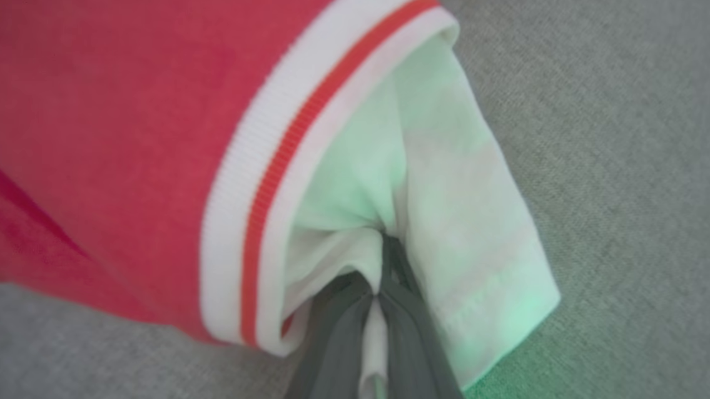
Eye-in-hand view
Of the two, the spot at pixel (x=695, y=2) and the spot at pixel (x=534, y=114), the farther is the spot at pixel (x=695, y=2).
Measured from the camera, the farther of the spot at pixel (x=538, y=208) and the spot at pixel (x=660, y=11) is the spot at pixel (x=660, y=11).
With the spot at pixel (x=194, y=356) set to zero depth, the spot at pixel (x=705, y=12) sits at 4.4 cm.
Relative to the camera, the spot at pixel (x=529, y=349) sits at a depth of 9.2 cm.
